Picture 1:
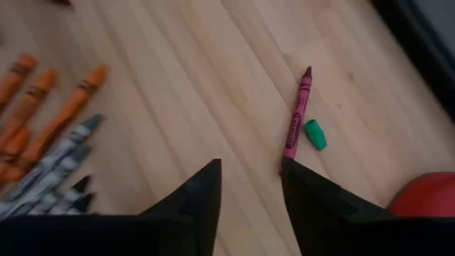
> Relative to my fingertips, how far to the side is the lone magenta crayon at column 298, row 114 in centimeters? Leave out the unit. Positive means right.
4.1
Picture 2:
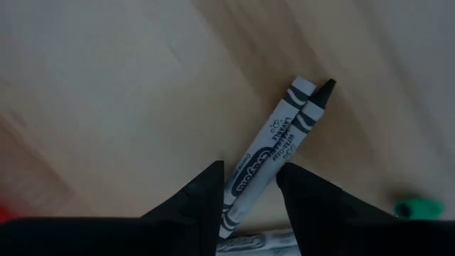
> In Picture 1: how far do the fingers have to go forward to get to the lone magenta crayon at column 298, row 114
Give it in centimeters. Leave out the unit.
7.3
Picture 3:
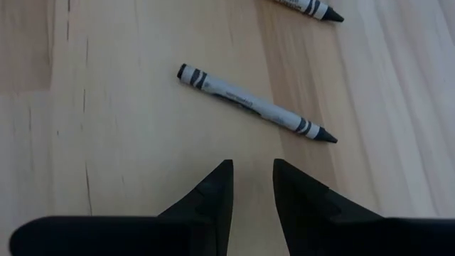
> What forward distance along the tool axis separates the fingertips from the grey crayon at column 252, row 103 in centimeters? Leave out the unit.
2.1
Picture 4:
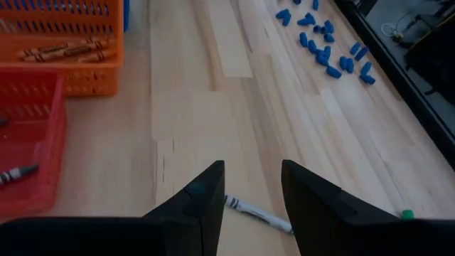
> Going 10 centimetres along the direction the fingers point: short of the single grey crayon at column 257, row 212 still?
no
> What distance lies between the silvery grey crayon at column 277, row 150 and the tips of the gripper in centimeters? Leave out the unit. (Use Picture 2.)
1.7
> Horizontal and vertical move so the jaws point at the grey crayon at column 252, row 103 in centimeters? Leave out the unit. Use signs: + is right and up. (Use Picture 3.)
[0.1, 2.6]
